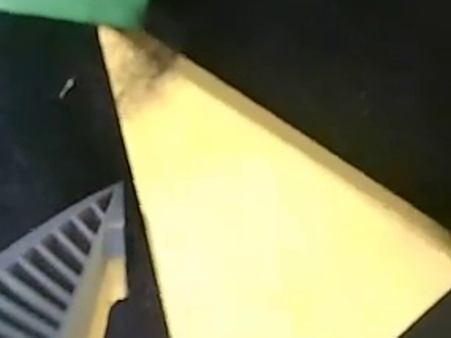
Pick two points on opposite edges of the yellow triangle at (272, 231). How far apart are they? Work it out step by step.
Real size ≈ 4.0 cm
Edges: (154, 259), (402, 201)
Apparent size = √((402 - 154)² + (259 - 201)²) = 255 px
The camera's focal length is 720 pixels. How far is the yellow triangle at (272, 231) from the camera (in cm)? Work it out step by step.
Depth = focal length × real size / apparent size = 720 × 4.0 / 255 = 11.3 cm
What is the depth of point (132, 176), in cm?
11.2
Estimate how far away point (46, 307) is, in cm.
9.3
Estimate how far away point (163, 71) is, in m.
0.103
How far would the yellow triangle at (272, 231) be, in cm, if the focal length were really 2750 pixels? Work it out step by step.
Depth = focal length × real size / apparent size = 2750 × 4.0 / 255 = 43.1 cm
